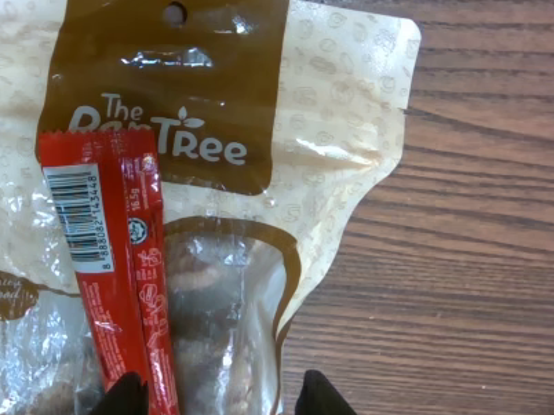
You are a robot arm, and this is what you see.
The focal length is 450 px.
(1) Interpolating halfway from the packet @ (265,86) toward the barcode, is the new point to the right or left of where you started?
Solution: left
(2) In top-left-origin pixel coordinates, would checking whether the y of the packet @ (265,86) is below the y of the barcode numerically return true?
Solution: yes
(3) Would a person facing the camera see the packet @ (265,86) to the right of the barcode?
Solution: no
